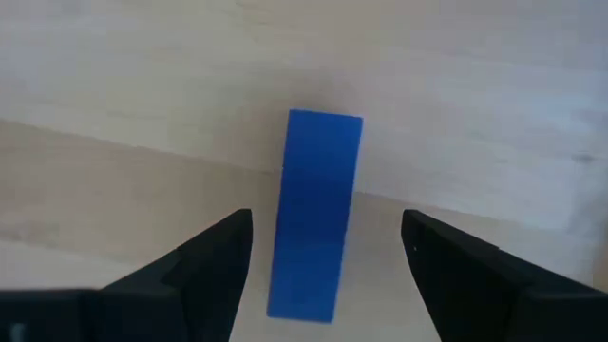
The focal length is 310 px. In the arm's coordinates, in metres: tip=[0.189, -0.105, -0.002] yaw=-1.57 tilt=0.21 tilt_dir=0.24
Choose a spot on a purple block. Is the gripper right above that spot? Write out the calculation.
Purple block: at (314, 214)
Spot straight below the gripper: (332, 219)
Gap right in the picture ≈ -0.006 m
Gap up in the picture ≈ 0.005 m
Picture right, in the arm's axes = (cos(yaw), sin(yaw)) = (cos(-1.57), sin(-1.57)) = (0.001, -1.000)
Picture up, in the arm's axes = (-sin(yaw), cos(yaw)) = (1.000, 0.001)
Move = gap right × picture right + gap up × picture up = -0.006 × (0.001, -1.000) + 0.005 × (1.000, 0.001) = (0.005, 0.006) m
Goal = tip + move = (0.189, -0.105) + (0.005, 0.006) = (0.194, -0.099) m
Length of the move = √(0.005² + 0.006²) = 0.008 m
Lined up (within 0.02 m)? 0.008 < 0.02, so yes
